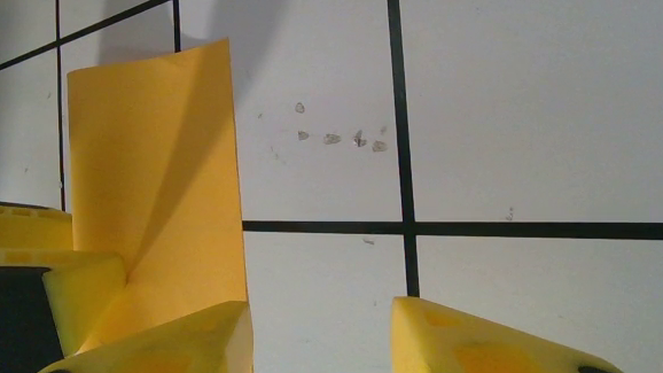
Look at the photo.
With a tolerance of 1 in, is the gripper pointed at the thin orange-yellow paper sheet @ 153,125? Return a boolean. False
please estimate depth for the thin orange-yellow paper sheet @ 153,125
(in inches) Answer in a sentence. The camera is separated from the thin orange-yellow paper sheet @ 153,125 by 8.0 in.
